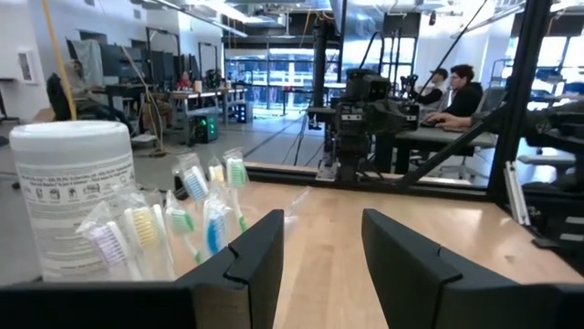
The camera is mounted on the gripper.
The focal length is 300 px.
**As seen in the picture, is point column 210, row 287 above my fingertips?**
no

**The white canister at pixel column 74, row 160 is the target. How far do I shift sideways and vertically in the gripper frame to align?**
left: 0.228 meters; down: 0.037 meters

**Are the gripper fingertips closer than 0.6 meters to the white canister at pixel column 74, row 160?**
yes

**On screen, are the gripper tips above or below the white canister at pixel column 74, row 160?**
below

